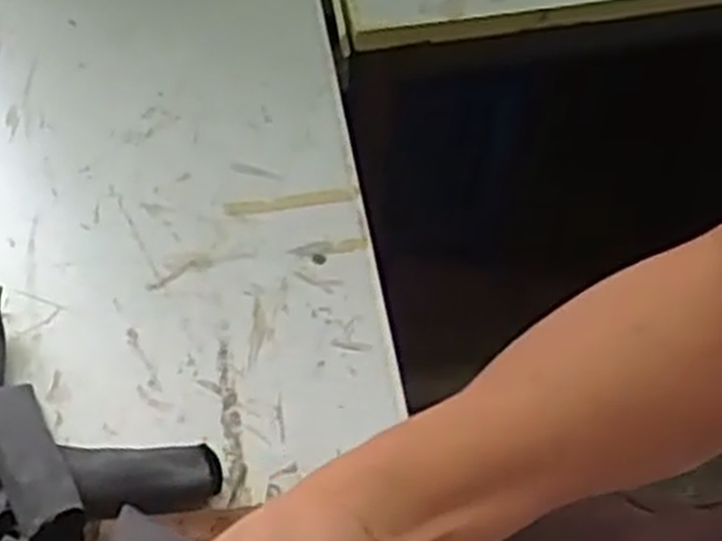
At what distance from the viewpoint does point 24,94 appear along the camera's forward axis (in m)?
0.64

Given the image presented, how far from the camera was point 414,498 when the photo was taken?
31.2 cm

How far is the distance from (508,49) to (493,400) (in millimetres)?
431

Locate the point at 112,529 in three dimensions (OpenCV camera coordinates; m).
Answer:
(-0.117, 0.122, 0.435)

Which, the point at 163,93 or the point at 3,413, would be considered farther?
the point at 163,93

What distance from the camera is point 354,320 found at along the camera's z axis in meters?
0.54

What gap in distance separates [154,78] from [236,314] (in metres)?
0.19

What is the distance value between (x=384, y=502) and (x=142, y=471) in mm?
183

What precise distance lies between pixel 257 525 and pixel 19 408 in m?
0.23

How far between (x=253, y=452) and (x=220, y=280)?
113 mm

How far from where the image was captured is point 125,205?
1.918 ft

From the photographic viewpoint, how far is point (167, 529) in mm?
436

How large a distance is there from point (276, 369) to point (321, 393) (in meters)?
0.03

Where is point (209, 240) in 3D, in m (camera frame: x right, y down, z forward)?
(-0.090, -0.017, 0.570)

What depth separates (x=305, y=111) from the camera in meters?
0.63

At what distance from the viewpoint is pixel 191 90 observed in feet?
2.10

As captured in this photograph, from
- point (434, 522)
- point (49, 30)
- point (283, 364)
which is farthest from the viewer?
point (49, 30)

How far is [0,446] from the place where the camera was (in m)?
0.44

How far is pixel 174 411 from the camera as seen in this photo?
49.8cm

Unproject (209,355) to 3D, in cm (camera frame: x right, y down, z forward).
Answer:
(-8.3, 4.7, 51.9)

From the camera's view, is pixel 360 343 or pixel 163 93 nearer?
pixel 360 343

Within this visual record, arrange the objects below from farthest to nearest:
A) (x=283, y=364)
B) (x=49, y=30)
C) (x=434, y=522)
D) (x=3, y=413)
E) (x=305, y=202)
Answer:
(x=49, y=30) > (x=305, y=202) > (x=283, y=364) > (x=3, y=413) > (x=434, y=522)

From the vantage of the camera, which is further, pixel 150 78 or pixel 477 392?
pixel 150 78
